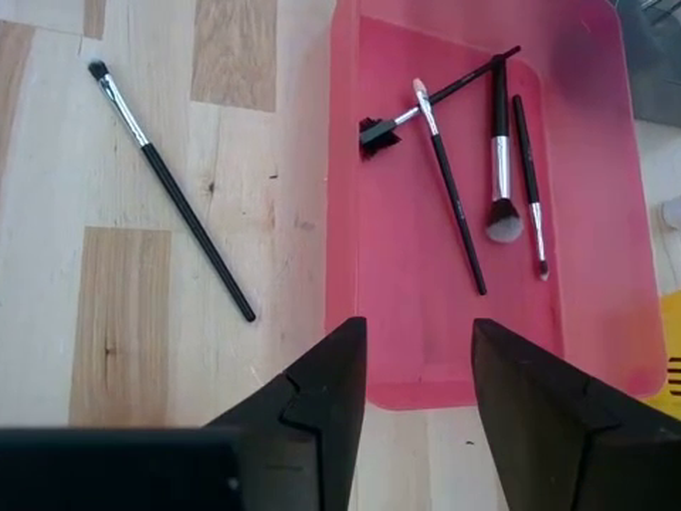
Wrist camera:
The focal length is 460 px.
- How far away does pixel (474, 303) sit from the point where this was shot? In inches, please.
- 11.3 inches.
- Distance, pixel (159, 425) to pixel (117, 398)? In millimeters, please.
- 23 millimeters.
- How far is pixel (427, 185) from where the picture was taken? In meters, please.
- 0.293 meters.
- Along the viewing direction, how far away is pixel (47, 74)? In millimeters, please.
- 237 millimeters.
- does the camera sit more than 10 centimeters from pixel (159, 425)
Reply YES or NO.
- YES.
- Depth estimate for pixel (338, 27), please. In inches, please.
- 10.7 inches.
